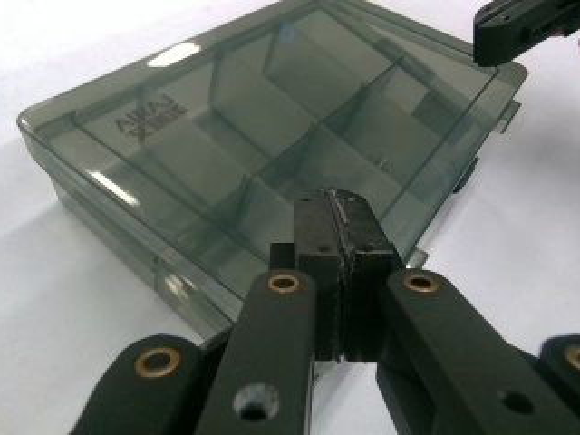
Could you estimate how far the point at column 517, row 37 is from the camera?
7.4 in
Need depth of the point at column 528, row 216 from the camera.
10.2 in
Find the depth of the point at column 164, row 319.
6.3 in
